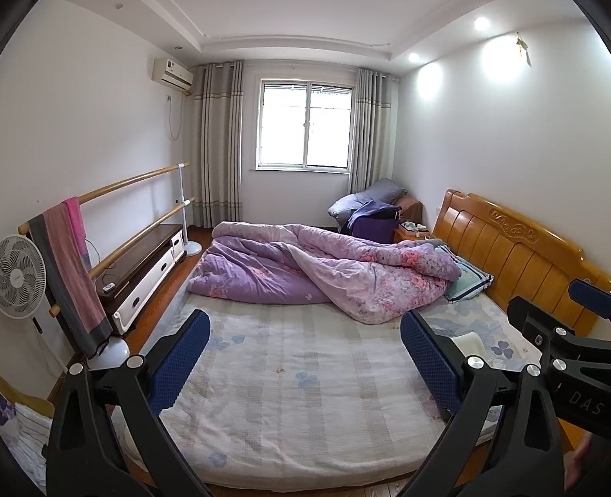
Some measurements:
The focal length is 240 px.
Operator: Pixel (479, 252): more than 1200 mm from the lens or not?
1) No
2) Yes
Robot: 2) Yes
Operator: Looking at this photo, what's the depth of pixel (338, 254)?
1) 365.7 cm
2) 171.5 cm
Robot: 2) 171.5 cm
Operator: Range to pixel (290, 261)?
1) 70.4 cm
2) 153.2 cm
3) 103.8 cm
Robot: 2) 153.2 cm
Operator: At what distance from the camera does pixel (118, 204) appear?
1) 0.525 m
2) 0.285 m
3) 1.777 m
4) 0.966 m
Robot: 3) 1.777 m
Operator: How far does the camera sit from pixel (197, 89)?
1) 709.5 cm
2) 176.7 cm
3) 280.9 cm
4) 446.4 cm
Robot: 3) 280.9 cm
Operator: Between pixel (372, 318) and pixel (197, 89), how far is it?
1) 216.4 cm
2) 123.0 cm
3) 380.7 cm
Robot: 3) 380.7 cm
